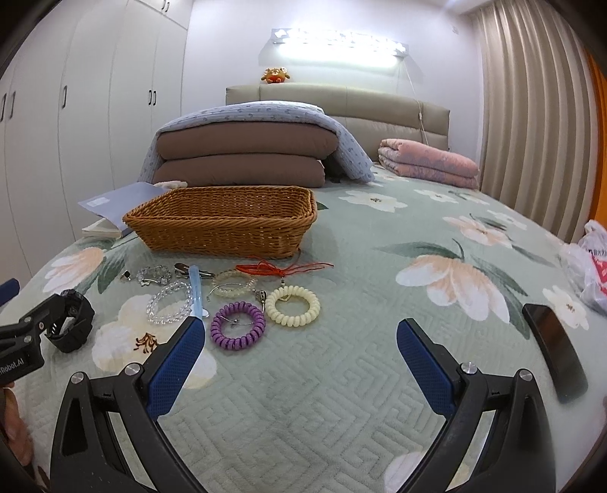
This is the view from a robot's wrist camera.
Query: Please determine whether the pale blue hair clip located at (195, 291) is closer to the camera than point (381, 218). (yes/no)
Result: Yes
Query: In three-dimensional space, how far apart are point (250, 194) and the pale blue hair clip located at (195, 291)? A rough figure will do. Write numbers in words.
Result: Twenty-four centimetres
Query: whats closer to the camera point (225, 264) or point (224, 74)
Result: Point (225, 264)
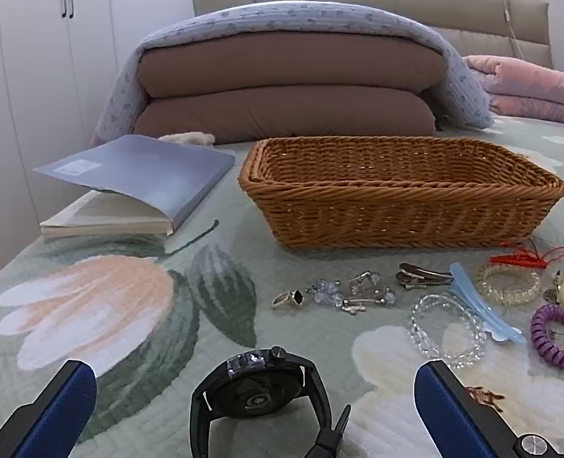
Query: Please determine whether the black wristwatch located at (267, 418) is closer to the camera than point (7, 176). (yes/no)
Result: Yes
Query: In three-dimensional space, how far apart are the blue quilt located at (287, 17) and the open book located at (136, 188)? A rough figure will do. Write numbers in words.
Result: Fifty centimetres
Query: whats closer to the camera point (49, 69) or the blue quilt located at (287, 17)
Result: The blue quilt located at (287, 17)
